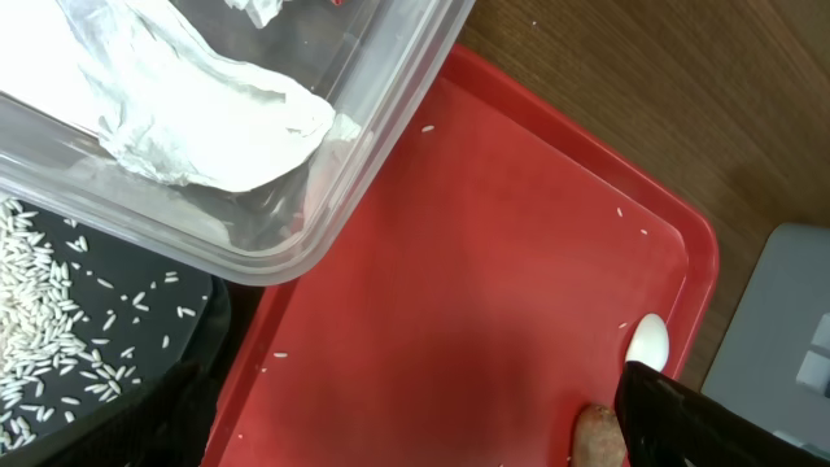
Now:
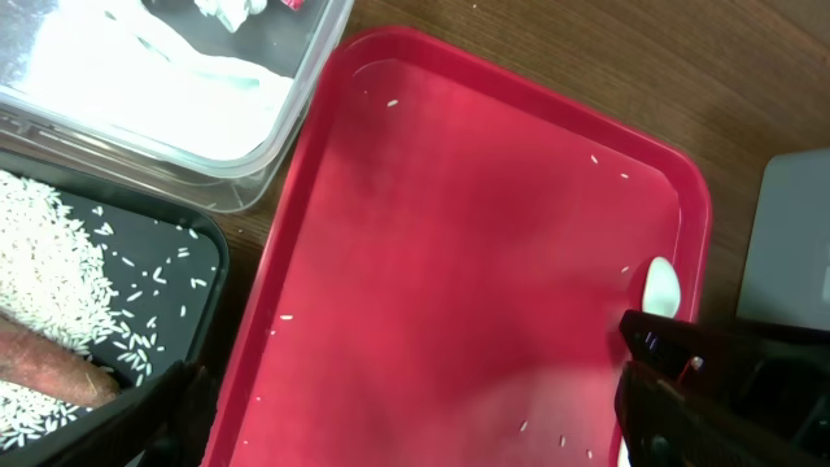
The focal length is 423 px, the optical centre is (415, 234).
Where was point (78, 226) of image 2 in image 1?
[39, 240]
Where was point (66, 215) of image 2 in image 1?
[27, 227]
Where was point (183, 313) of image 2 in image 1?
[166, 344]
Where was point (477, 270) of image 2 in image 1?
[483, 317]
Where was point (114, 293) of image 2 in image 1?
[83, 319]
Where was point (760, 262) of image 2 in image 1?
[744, 328]
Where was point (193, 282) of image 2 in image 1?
[180, 311]
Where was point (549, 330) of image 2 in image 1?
[540, 379]
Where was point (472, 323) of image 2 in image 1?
[469, 369]
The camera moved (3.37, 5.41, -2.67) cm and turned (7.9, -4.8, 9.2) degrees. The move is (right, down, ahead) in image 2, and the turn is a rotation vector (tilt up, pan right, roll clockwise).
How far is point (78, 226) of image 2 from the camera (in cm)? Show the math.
In image 1: (39, 240)
Lens distortion: small
Corrected for the turn = (39, 240) rotated by (-7.9, 4.8, -9.2) degrees = (101, 351)
Parallax in y = 351 - 226 = 125 px
Pixels from centre = 351 - 234 = 117 px
Depth = (focal length × move down - pixels from centre × move ahead) / parallax = (423 × 5.41 - 117 × (-2.67)) / 125 = (2288.43 - (-312.39)) / 125 = 2600.82 / 125 = 20.8 cm
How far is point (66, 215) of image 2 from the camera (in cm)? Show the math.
In image 1: (27, 227)
Lens distortion: small
Corrected for the turn = (27, 227) rotated by (-7.9, 4.8, -9.2) degrees = (90, 340)
Parallax in y = 340 - 215 = 125 px
Pixels from centre = 340 - 234 = 106 px
Depth = (focal length × move down - pixels from centre × move ahead) / parallax = (423 × 5.41 - 106 × (-2.67)) / 125 = (2288.43 - (-283.02)) / 125 = 2571.45 / 125 = 20.6 cm
